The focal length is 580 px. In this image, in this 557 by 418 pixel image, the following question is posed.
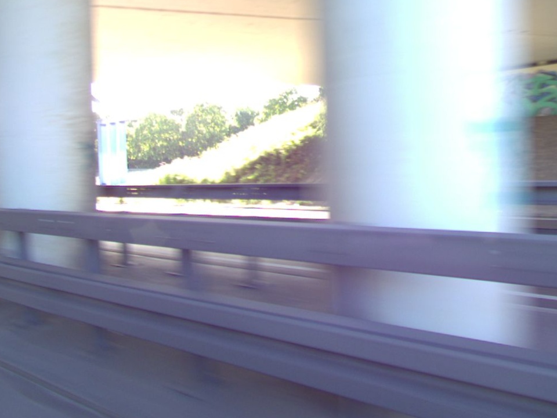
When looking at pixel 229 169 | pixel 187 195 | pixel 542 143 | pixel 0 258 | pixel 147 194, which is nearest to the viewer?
pixel 187 195

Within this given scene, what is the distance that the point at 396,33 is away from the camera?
311cm

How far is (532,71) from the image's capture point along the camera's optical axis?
84.0 ft

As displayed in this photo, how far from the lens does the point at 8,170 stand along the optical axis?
6.72 metres

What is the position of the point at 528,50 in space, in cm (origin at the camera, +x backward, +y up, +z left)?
(-2300, 629, -1020)

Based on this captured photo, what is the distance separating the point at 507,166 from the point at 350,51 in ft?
70.1

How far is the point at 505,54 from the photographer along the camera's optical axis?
23.6 m

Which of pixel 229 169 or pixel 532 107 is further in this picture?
pixel 229 169

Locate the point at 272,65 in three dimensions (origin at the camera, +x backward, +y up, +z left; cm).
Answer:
(-2388, 583, 26)

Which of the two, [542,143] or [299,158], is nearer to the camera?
[542,143]

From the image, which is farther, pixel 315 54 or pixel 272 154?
pixel 272 154

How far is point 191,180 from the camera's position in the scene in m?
7.54

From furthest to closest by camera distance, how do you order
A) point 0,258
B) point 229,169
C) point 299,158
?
point 229,169
point 299,158
point 0,258

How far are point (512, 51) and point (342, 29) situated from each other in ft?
74.0

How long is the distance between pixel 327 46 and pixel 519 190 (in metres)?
19.8

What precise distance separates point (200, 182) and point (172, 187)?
78cm

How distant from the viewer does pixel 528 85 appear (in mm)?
25755

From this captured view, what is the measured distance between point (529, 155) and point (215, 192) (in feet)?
62.5

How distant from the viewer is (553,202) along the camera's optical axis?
65.5 feet

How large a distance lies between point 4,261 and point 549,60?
24.3m

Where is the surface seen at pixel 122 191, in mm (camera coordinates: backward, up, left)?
(-8436, 252, 2260)

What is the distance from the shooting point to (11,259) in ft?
32.3

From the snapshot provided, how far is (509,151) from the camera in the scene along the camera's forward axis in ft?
77.1
